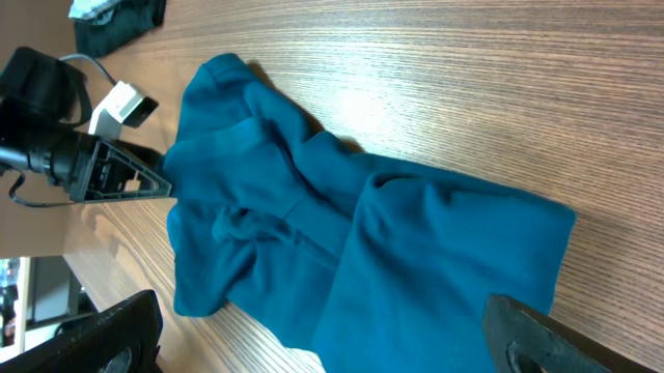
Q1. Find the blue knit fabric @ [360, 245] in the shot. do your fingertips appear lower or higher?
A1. Lower

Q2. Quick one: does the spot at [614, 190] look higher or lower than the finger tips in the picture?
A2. Higher

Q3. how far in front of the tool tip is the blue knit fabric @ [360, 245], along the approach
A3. 4.7 inches

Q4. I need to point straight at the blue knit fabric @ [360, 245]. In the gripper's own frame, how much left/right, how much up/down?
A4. Right by 0.8 inches and down by 2.3 inches

